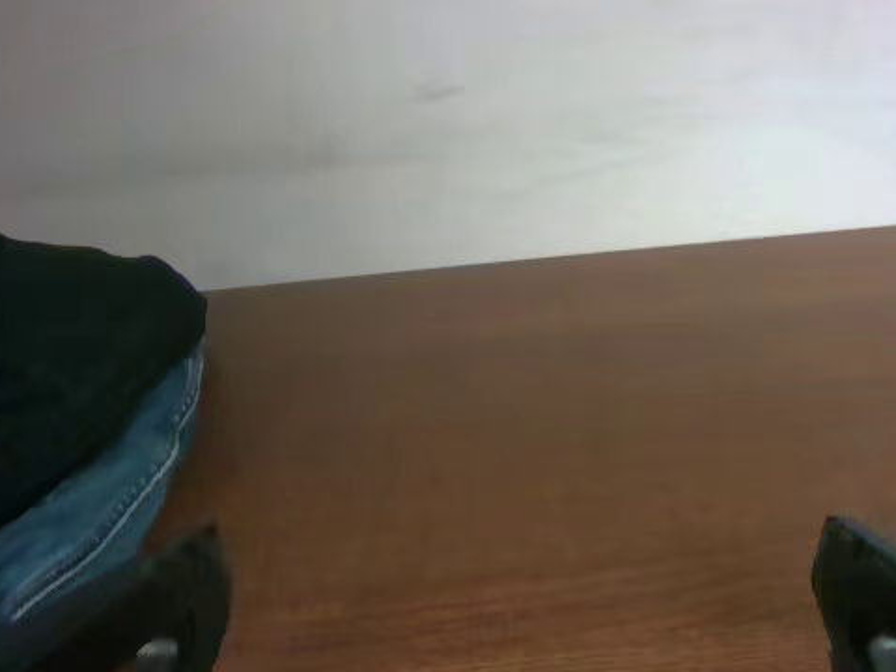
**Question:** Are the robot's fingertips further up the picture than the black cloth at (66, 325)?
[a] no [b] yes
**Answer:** [a]

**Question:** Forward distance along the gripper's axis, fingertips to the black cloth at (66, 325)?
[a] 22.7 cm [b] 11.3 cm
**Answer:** [a]

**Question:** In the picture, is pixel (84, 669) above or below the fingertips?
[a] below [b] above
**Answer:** [a]

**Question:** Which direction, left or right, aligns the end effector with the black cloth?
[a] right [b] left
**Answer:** [b]

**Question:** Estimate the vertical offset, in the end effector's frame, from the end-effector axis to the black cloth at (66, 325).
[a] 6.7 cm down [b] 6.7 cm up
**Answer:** [a]

